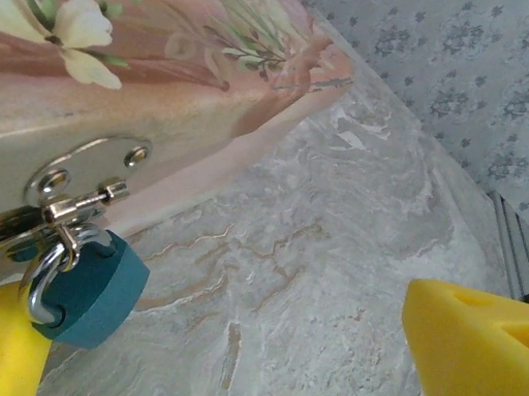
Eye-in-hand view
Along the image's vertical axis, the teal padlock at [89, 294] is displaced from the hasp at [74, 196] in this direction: down.
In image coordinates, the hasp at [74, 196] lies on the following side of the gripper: left.
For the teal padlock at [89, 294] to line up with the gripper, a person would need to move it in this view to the right.
